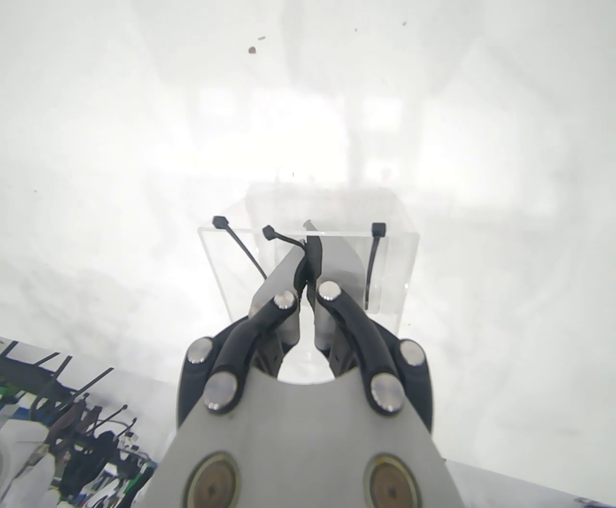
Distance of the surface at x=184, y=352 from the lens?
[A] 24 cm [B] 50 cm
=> [A] 24 cm
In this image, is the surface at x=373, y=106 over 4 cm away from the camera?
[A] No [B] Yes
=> [B] Yes
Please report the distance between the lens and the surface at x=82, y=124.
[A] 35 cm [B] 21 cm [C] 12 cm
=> [C] 12 cm
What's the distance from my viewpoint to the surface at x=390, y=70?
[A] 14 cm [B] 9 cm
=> [B] 9 cm
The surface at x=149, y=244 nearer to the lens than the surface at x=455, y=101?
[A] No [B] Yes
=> [A] No
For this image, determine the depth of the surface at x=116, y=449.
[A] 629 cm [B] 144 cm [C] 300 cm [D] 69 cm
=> [C] 300 cm
